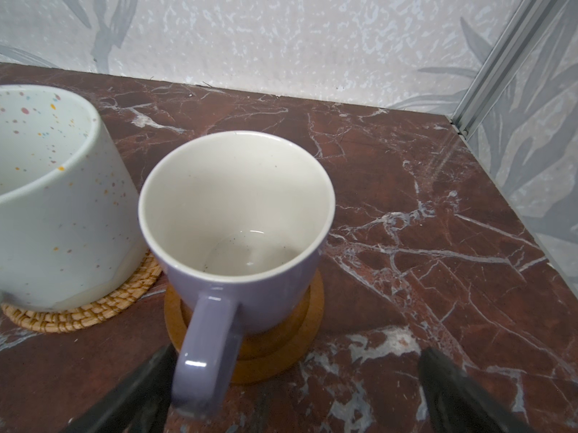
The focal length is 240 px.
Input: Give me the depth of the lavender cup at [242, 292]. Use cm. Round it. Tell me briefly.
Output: The distance between the lens and the lavender cup at [242, 292] is 9 cm.
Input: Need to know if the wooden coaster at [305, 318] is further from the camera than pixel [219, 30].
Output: No.
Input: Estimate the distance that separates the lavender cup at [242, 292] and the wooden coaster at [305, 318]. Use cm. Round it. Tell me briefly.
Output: Going straight from the lavender cup at [242, 292] to the wooden coaster at [305, 318] covers 8 cm.
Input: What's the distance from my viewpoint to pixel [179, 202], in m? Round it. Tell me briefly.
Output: Pixel [179, 202] sits 0.13 m from the camera.
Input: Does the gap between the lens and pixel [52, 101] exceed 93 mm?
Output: Yes.
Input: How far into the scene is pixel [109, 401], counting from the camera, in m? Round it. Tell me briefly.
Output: In this image, the depth of pixel [109, 401] is roughly 0.07 m.
